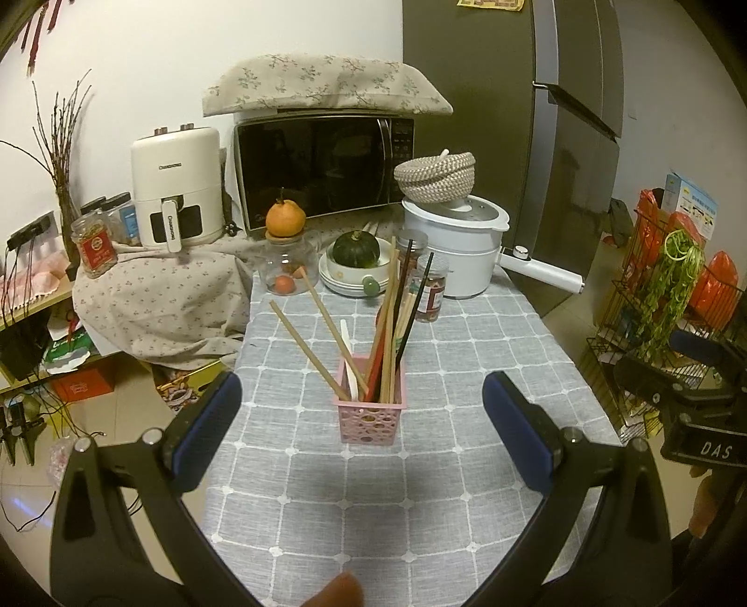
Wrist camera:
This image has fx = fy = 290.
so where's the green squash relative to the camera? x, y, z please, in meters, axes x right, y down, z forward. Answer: [-0.010, -0.089, 0.581]
